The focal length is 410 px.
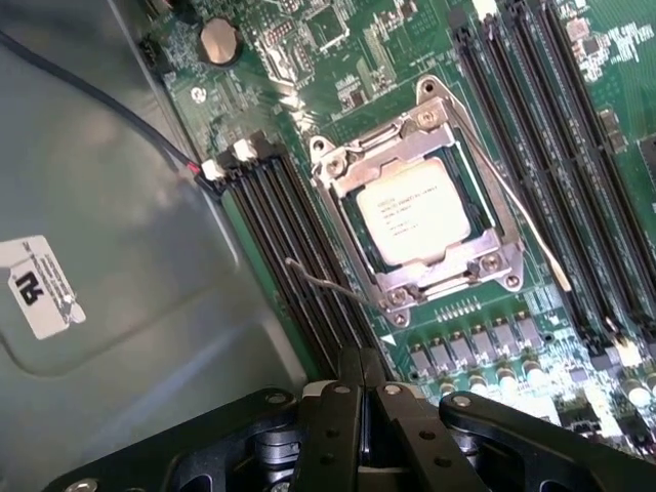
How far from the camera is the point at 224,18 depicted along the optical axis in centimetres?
19.4

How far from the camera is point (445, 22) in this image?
0.556 ft

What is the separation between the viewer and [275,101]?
20.0cm

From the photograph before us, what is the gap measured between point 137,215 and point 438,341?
0.497 feet

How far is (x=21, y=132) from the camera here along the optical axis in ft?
0.439

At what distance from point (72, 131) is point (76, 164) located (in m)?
0.015

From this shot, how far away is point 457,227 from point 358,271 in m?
0.054

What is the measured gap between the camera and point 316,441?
0.083 meters

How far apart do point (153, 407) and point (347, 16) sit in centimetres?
18.0

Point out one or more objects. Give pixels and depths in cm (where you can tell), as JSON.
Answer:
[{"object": "nearby red-and-black cable", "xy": [152, 131]}, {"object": "cpu", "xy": [412, 213], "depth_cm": 18.5}, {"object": "motherboard", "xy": [338, 60], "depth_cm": 18.6}]

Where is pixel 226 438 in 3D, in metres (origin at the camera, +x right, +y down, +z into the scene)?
(-0.022, 0.041, 0.088)

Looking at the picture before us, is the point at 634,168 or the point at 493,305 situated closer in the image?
the point at 634,168

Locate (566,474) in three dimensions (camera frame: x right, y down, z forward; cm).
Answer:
(4.7, 4.4, 7.8)

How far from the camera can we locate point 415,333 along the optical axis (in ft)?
0.675

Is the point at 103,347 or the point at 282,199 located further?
the point at 282,199

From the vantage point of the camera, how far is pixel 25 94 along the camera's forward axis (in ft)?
0.462

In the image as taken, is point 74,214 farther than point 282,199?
No

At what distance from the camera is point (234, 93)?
205 millimetres
